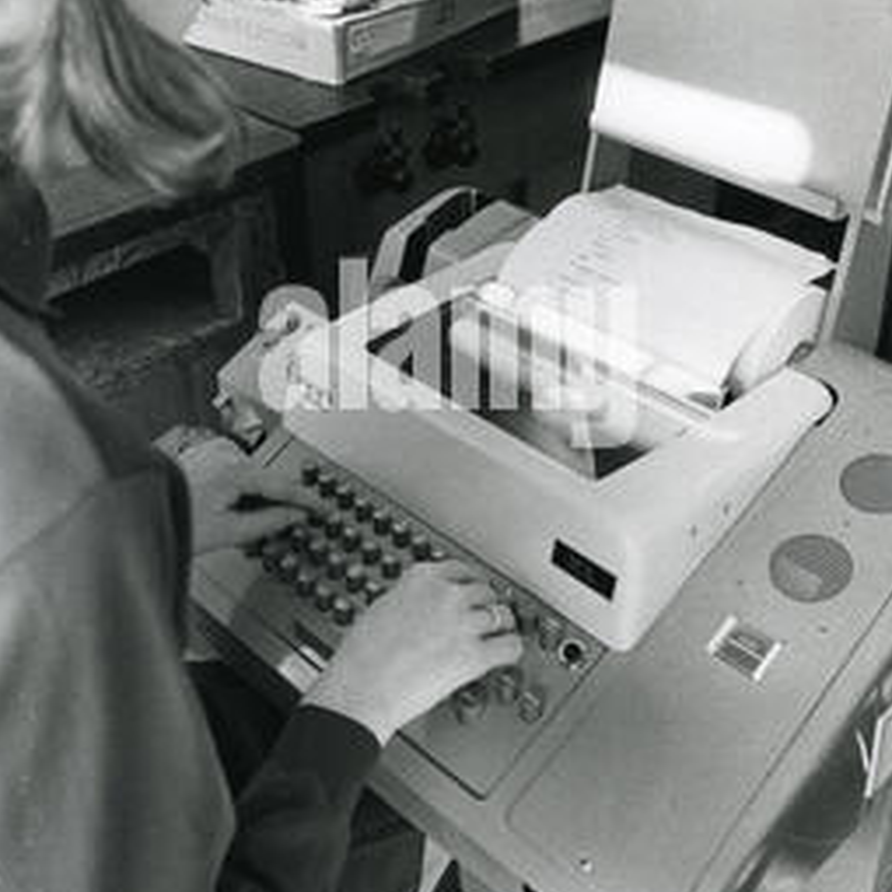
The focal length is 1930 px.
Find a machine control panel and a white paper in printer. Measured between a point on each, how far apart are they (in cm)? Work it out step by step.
Machine control panel: at (362, 575), depth ~ 126.8 cm
White paper in printer: at (673, 292), depth ~ 129.3 cm
Offset in the image plane ~ 27.9 cm
Depth offset = 129.3 - 126.8 = 2.5 cm
Distance = sqrt(offset in the image plane**2 + depth offset**2) = sqrt(27.9**2 + 2.5**2) = 28.0 cm
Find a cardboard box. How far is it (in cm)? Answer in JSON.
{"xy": [376, 33], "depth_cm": 166.1}
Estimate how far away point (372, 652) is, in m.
1.142
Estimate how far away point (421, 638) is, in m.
1.154
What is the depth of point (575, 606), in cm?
121.1
